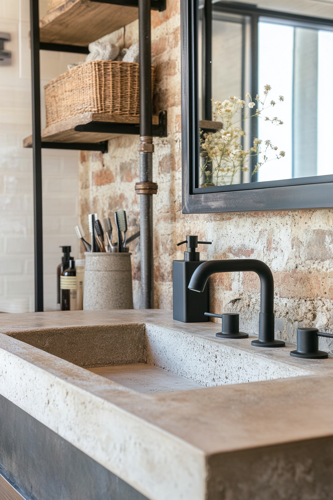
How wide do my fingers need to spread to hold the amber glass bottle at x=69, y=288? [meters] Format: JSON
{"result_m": 0.04}

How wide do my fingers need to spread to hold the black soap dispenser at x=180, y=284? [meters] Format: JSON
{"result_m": 0.07}

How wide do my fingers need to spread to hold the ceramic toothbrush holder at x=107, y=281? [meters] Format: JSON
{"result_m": 0.11}

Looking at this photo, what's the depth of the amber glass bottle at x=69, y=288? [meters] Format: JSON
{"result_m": 2.28}

